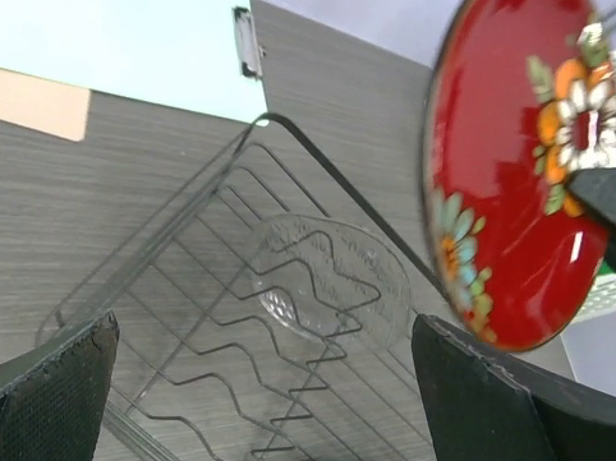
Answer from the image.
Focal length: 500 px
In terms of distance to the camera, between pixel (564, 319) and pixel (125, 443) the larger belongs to pixel (125, 443).
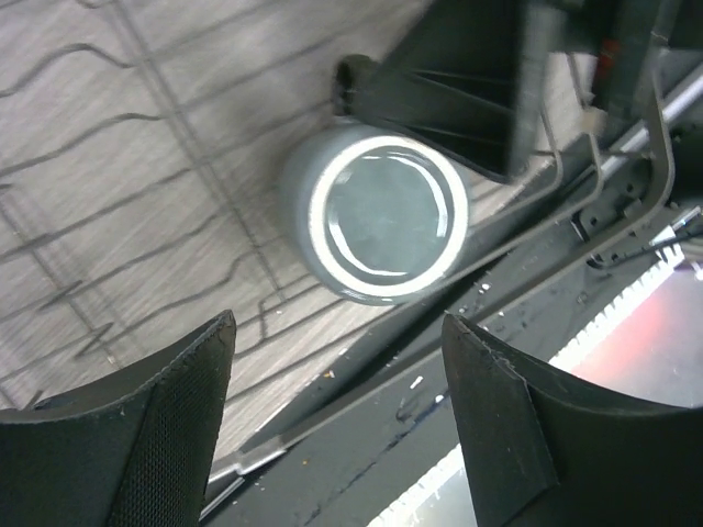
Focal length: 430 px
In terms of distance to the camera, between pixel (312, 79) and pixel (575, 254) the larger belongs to pixel (575, 254).
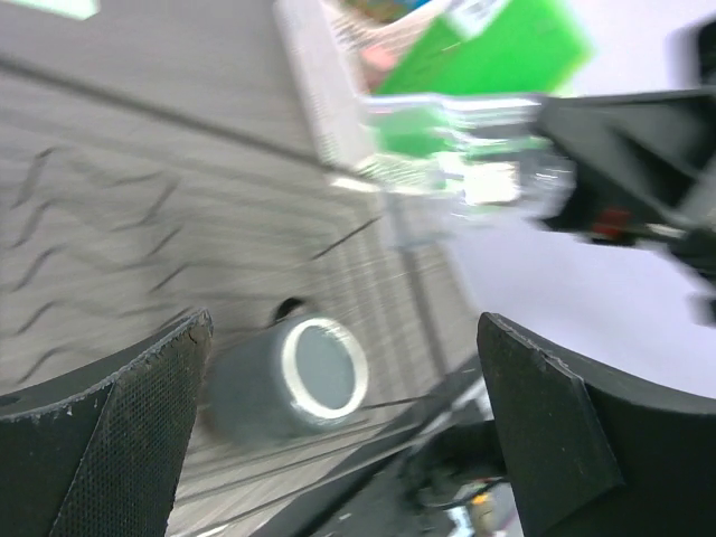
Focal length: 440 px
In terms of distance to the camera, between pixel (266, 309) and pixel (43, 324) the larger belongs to pixel (266, 309).
